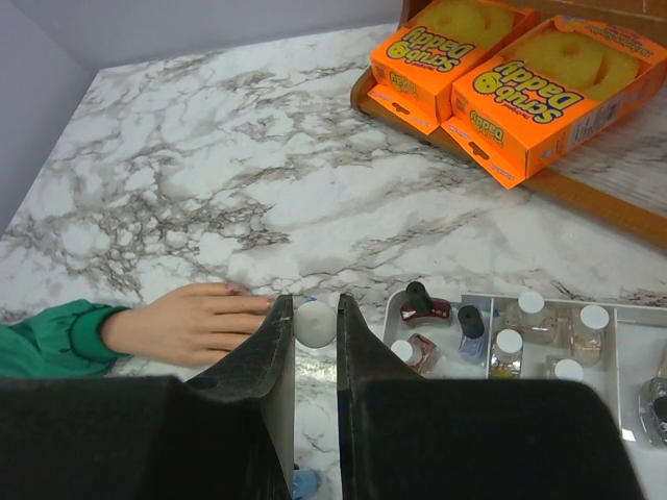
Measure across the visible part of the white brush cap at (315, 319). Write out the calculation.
Physical size ≈ 1.6 cm
Endpoints: (315, 300), (315, 348)
Size in the image = 348 - 300 = 48 px
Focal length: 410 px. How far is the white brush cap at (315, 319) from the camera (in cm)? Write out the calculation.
Distance = focal length * physical size / size in the image = 410 * 1.6 / 48 = 13.7 cm
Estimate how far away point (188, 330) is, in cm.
40.7
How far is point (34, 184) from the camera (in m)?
0.700
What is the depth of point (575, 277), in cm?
32.7
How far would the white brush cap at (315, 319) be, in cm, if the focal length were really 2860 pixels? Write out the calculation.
Distance = focal length * physical size / size in the image = 2860 * 1.6 / 48 = 95.3 cm
